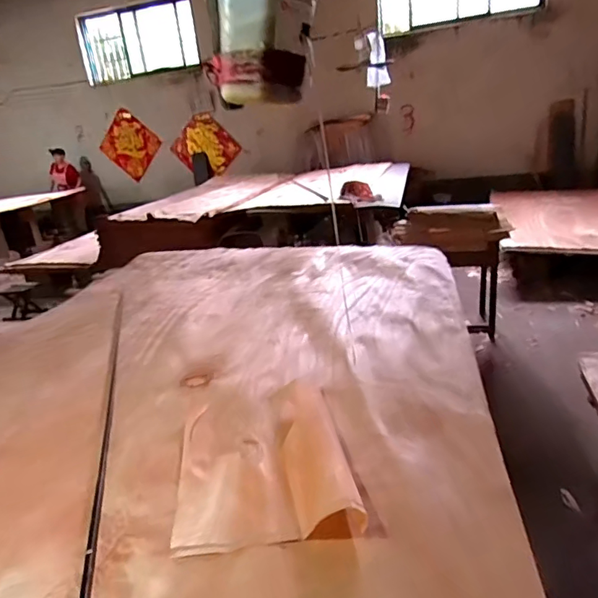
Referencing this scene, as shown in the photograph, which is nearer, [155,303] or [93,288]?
[155,303]

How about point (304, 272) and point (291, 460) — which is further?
point (304, 272)

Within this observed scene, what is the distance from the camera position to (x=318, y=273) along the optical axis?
206.4 cm

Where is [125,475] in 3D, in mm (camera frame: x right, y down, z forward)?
(-370, 376, 1022)

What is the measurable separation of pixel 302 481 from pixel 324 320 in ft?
2.398

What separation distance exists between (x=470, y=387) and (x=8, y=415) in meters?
1.301

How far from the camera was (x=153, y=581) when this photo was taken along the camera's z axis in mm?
774

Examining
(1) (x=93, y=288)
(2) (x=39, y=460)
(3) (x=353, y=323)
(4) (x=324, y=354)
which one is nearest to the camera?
(2) (x=39, y=460)

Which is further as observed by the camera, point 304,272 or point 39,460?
point 304,272

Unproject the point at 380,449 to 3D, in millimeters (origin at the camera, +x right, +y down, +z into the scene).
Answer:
(175, 323, 1027)

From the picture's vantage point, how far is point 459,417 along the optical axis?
1.194 meters

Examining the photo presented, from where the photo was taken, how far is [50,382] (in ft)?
5.021

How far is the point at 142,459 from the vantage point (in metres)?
1.062

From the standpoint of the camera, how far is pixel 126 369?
1506 millimetres

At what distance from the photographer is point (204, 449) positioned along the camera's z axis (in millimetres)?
1072

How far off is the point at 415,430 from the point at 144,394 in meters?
0.732

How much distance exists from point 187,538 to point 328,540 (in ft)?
0.809

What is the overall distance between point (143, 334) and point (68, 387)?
34.0 cm

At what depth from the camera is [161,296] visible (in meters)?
2.082

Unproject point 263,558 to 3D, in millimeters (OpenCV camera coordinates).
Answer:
(-60, 436, 807)

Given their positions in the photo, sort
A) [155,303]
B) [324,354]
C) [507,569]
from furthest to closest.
[155,303] → [324,354] → [507,569]

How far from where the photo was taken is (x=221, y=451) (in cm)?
106.1

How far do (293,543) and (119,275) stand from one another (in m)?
2.018
